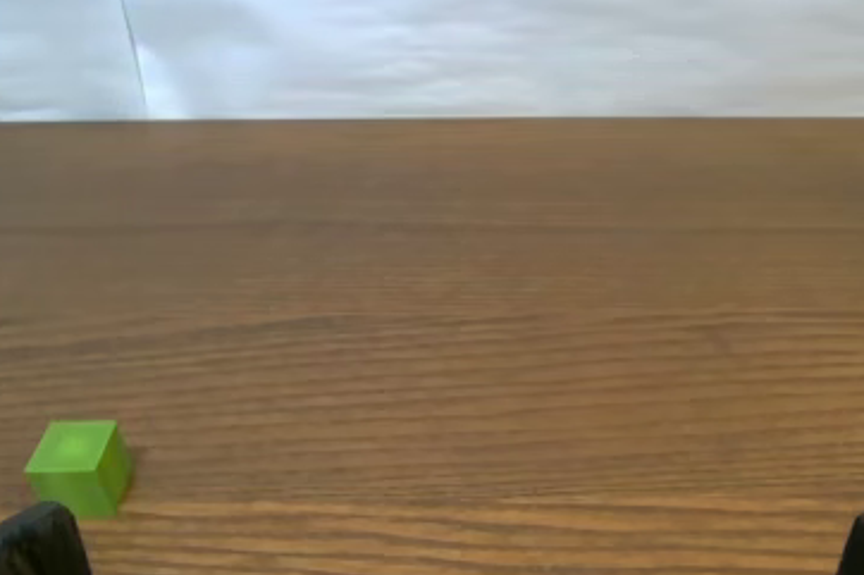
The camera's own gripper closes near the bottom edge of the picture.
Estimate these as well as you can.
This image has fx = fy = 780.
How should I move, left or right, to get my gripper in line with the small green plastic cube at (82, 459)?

left

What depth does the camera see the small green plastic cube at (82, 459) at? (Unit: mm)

290

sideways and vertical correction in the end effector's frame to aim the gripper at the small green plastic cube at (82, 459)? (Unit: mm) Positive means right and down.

[-143, 112]

